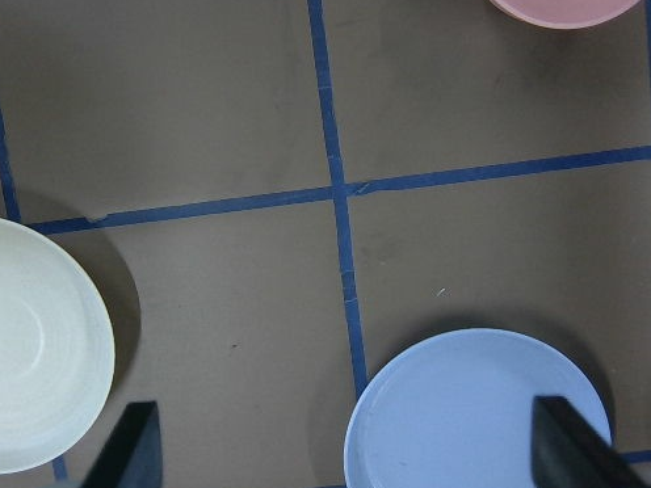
The gripper is lined up with the blue plate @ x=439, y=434 once it moves 9.8 centimetres to the right and 16.1 centimetres down.
Ignoring sideways offset, the blue plate is ahead of the fingertips along the gripper's axis by 30.4 centimetres.
